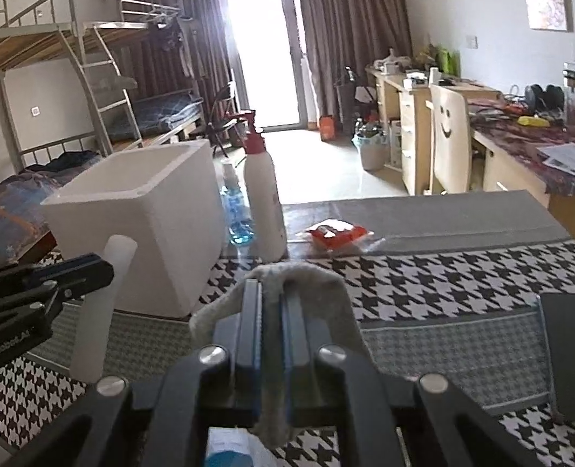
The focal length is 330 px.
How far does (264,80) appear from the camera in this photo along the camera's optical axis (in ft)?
11.943

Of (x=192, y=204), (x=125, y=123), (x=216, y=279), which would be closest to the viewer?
(x=192, y=204)

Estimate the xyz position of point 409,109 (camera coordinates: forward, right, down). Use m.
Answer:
(1.713, 0.710, -0.694)

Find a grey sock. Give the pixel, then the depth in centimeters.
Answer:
(307, 285), 12.2 centimeters

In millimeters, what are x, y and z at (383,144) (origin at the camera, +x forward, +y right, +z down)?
(2471, 761, -687)

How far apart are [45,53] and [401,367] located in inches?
116.09

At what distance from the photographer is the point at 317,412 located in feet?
0.227

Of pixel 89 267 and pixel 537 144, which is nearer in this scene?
pixel 89 267

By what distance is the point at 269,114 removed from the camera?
3858 mm

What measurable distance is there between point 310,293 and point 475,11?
2.269 meters

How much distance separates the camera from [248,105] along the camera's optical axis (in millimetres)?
3802

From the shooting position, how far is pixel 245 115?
36.9cm

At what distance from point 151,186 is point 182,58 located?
3.387 meters

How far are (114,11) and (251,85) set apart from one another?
2.055m

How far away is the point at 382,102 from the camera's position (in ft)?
8.230

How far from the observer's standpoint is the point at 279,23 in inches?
128.47

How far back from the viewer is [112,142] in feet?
9.002

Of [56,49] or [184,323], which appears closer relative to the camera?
[184,323]
